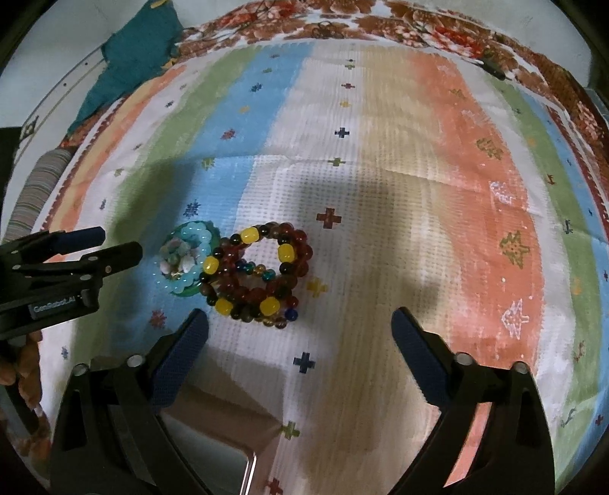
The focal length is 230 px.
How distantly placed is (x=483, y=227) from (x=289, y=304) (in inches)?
7.45

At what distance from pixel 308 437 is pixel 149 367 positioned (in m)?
0.13

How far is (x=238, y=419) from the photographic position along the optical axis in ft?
0.45

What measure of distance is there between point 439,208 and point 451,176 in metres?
0.05

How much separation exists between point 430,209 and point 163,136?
1.236 feet

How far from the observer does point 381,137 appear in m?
0.22

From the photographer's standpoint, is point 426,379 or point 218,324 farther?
point 218,324

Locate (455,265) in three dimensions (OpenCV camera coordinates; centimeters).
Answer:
(12.4, 1.4, 16.4)

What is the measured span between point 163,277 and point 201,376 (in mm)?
94

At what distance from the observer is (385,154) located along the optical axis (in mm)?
212

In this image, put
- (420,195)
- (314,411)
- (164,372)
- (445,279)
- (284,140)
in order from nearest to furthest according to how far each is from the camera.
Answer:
(164,372) < (314,411) < (445,279) < (420,195) < (284,140)

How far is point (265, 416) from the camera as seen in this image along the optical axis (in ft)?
0.47

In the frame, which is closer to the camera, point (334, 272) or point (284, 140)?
point (334, 272)

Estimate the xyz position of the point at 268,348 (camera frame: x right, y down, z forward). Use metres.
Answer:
(-0.027, 0.074, 0.163)

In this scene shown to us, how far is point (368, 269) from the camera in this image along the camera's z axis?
0.17 metres

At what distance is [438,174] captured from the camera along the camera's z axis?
19.6 centimetres

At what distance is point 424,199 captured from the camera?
0.614 ft

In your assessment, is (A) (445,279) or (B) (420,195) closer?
(A) (445,279)

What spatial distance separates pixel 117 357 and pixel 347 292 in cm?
24.2

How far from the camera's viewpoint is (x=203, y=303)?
0.18 metres

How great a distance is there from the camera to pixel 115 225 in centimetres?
23.1

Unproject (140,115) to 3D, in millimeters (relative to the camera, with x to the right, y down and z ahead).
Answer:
(-345, -282, 344)

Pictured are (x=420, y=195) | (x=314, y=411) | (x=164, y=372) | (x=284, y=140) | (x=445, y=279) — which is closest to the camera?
(x=164, y=372)
